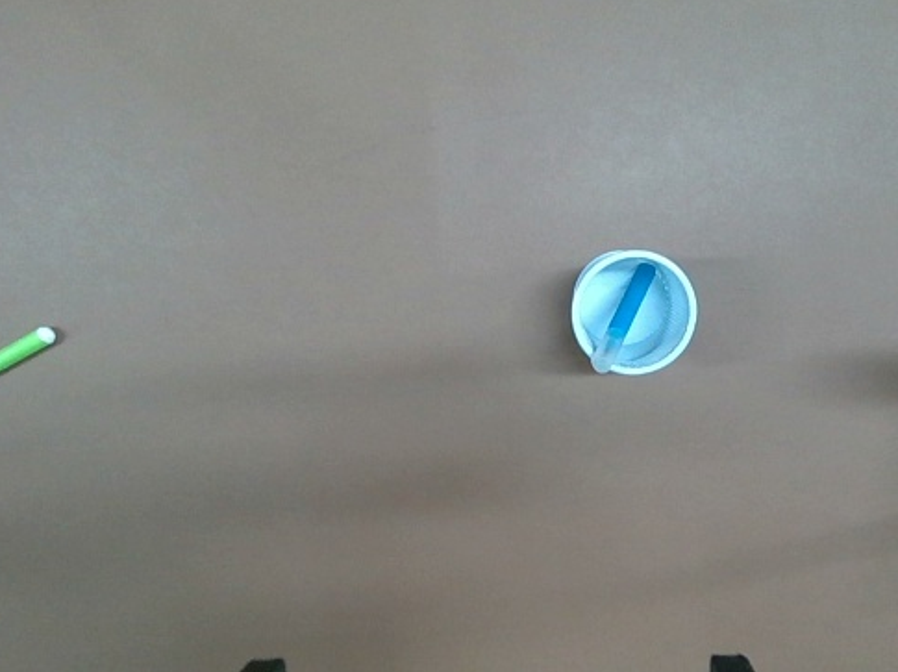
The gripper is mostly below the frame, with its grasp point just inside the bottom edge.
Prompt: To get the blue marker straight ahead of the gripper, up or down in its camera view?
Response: Up.

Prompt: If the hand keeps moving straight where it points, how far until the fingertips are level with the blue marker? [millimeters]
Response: 370 millimeters.

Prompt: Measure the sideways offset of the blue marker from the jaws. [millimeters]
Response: 60 millimeters to the right.

